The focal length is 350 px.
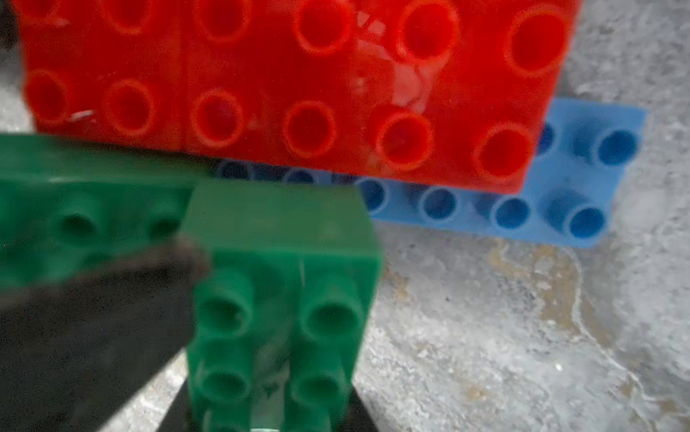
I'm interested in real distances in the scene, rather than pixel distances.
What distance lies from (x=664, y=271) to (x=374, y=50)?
120 millimetres

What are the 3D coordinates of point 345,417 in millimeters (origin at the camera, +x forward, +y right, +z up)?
(80, -1, -40)

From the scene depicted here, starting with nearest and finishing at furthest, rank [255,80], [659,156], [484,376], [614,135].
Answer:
1. [255,80]
2. [614,135]
3. [659,156]
4. [484,376]

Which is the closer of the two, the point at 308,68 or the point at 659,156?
the point at 308,68

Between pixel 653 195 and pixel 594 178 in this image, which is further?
pixel 653 195

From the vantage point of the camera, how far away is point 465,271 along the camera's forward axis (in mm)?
126

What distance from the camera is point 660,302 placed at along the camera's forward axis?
0.138 meters

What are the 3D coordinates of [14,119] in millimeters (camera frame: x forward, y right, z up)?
(89, -102, 28)

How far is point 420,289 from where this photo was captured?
0.127m

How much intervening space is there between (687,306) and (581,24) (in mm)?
92

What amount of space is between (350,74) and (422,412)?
124mm

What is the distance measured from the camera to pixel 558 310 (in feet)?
0.444

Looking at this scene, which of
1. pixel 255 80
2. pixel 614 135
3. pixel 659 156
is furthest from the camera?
pixel 659 156

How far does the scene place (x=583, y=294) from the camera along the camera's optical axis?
0.440ft

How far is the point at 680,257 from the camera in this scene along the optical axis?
0.133 metres

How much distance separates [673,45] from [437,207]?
0.243 feet

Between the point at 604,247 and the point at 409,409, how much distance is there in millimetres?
82

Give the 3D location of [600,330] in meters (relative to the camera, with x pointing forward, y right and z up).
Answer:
(0.140, 0.081, -0.034)

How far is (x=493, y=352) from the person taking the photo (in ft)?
0.456

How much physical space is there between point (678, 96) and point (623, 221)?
0.034 meters

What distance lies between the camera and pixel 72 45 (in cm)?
6.1

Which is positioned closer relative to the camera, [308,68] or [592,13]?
[308,68]

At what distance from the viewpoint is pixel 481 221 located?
0.095 metres
